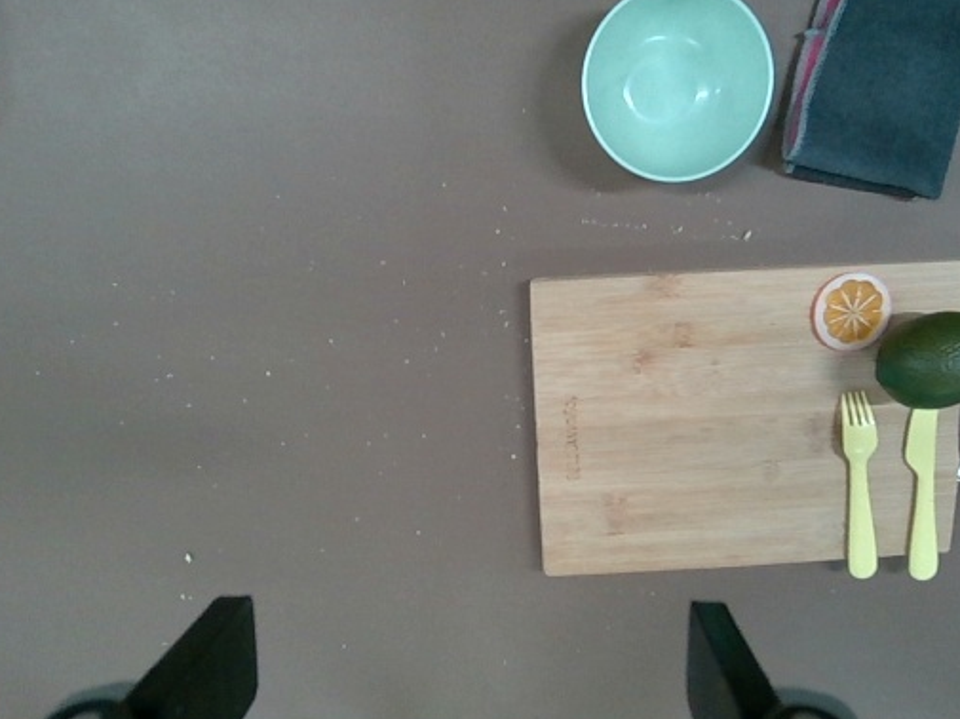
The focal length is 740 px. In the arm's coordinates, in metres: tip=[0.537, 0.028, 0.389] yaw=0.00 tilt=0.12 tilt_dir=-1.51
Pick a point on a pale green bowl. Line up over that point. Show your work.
Pale green bowl: pixel (677, 71)
Spot straight below the gripper: (503, 310)
Gap right in the image ~ 0.121 m
Gap up in the image ~ 0.165 m
Image right, in the arm's axes = (cos(yaw), sin(yaw)) = (cos(0.00), sin(0.00)) = (1.000, 0.000)
Image up, in the arm's axes = (-sin(yaw), cos(yaw)) = (0.000, 1.000)
Move = gap right * image right + gap up * image up = 0.121 * (1.000, 0.000) + 0.165 * (0.000, 1.000) = (0.121, 0.165) m
New position = tip + move = (0.537, 0.028) + (0.121, 0.165) = (0.658, 0.193) m
Distance to move = sqrt(0.121**2 + 0.165**2) = 0.205 m
Lined up to begin with (within 0.02 m)? 0.205 >= 0.02, so no
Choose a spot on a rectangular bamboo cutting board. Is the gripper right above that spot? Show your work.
Rectangular bamboo cutting board: pixel (689, 387)
Spot straight below the gripper: (503, 310)
Gap right in the image ~ 0.138 m
Gap up in the image ~ -0.058 m
Image right, in the arm's axes = (cos(yaw), sin(yaw)) = (cos(0.00), sin(0.00)) = (1.000, 0.000)
Image up, in the arm's axes = (-sin(yaw), cos(yaw)) = (0.000, 1.000)
Move = gap right * image right + gap up * image up = 0.138 * (1.000, 0.000) + (-0.058) * (0.000, 1.000) = (0.138, -0.058) m
New position = tip + move = (0.537, 0.028) + (0.138, -0.058) = (0.675, -0.030) m
Distance to move = sqrt(0.138**2 + (-0.058)**2) = 0.150 m
Lined up (within 0.02 m)? 0.150 >= 0.02, so no
